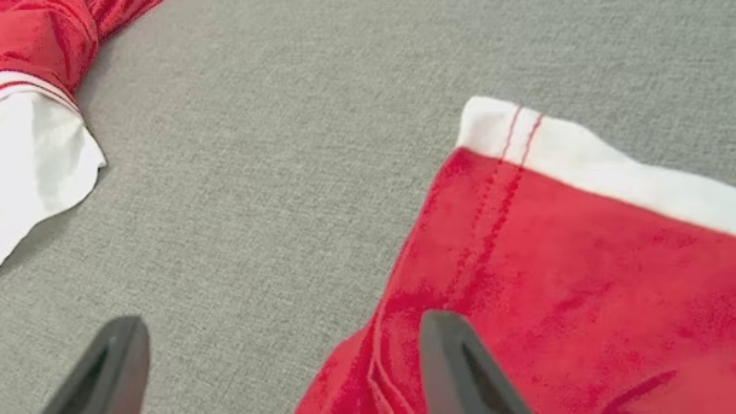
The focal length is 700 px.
- more distant: the surface at (245, 406) or the surface at (223, 160): the surface at (223, 160)
- camera-to-surface at (34, 360) distance: 28.1 cm
- real distance the surface at (223, 160) to the surface at (245, 406): 12.8 cm
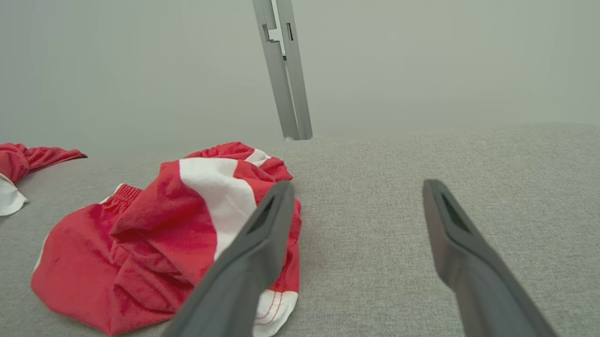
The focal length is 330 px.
- more distant: the surface at (22, 151) or the surface at (114, 102): the surface at (114, 102)
- camera-to-surface at (318, 283) distance: 24.4 cm
- real distance the surface at (154, 233) to the surface at (476, 81): 69.8 cm
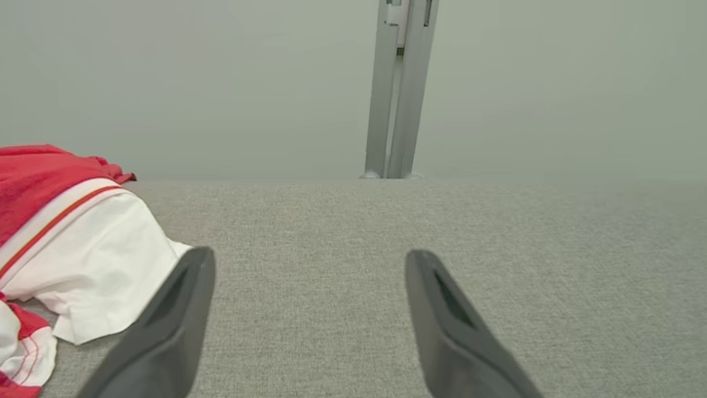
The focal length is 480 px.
- more distant: the surface at (476, 132) or the surface at (314, 14): the surface at (476, 132)
- camera-to-surface at (189, 316) distance: 8.2 cm
- real distance the surface at (409, 213) to the surface at (408, 136): 39.8 cm
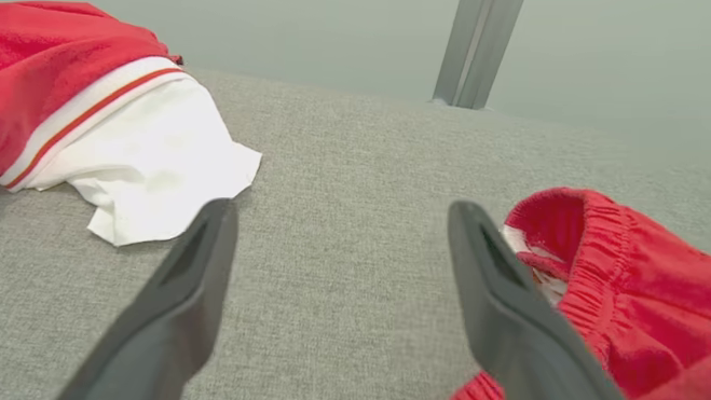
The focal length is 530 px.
- more distant: the surface at (62, 222) or the surface at (674, 267): the surface at (62, 222)
- camera-to-surface at (287, 276) distance: 24.0 cm
- real distance the surface at (214, 242) to the surface at (199, 286): 1.2 cm
